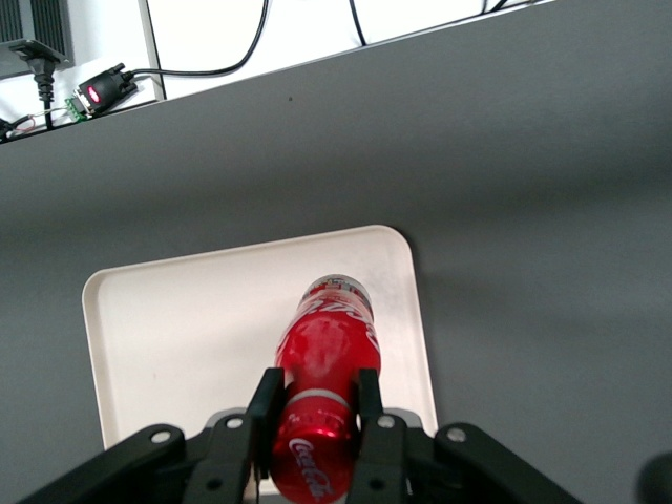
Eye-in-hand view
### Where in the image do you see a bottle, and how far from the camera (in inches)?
327,347, 6.3 inches

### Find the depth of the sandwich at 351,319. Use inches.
no sandwich in view

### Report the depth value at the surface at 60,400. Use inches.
18.5

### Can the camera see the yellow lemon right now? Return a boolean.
false

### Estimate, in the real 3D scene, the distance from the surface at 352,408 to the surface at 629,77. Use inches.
16.8

